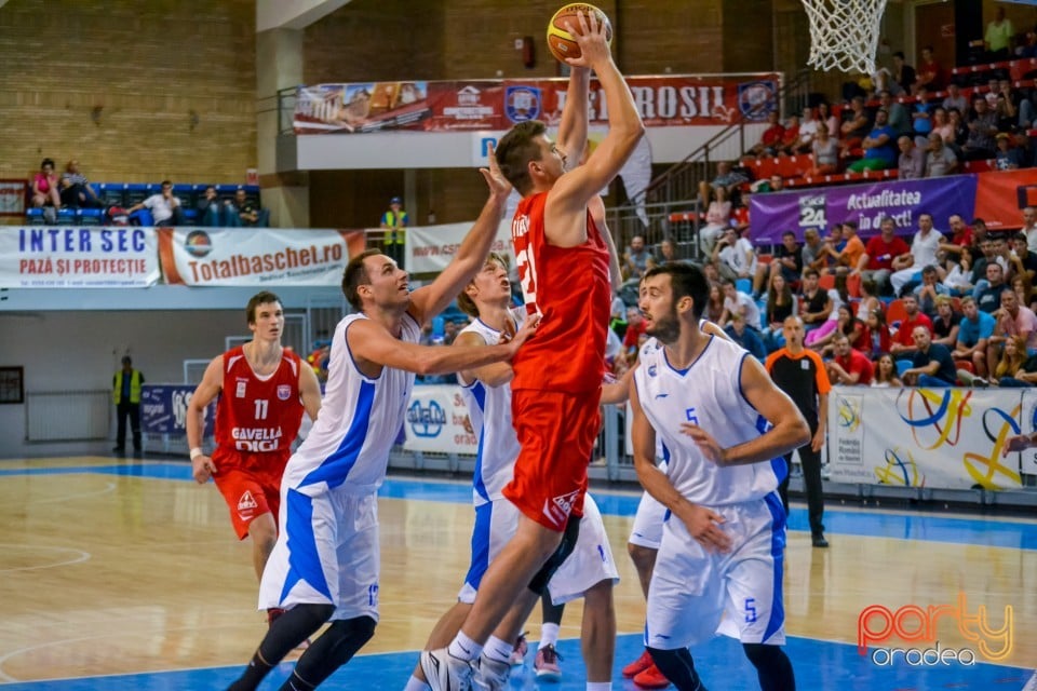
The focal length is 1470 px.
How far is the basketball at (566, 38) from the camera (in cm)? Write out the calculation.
Opposite edges: (546, 32), (612, 32)
Real span ≈ 26.6 cm
Apparent span = 612 − 546 = 66 px
Depth = focal length × real span / apparent span = 1470 × 26.6 / 66 = 592.5 cm
